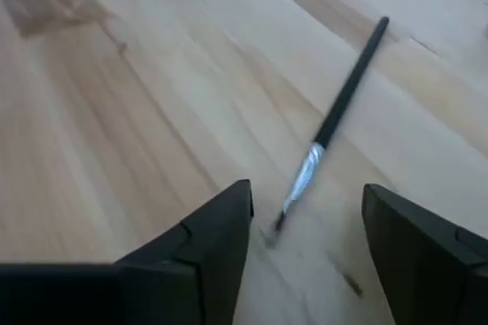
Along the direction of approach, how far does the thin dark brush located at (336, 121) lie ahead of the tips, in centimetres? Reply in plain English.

In the pointing direction, the distance still to close between the jaws and the thin dark brush located at (336, 121) is 3.6 centimetres.

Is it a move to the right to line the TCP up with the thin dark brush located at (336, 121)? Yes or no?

Yes.

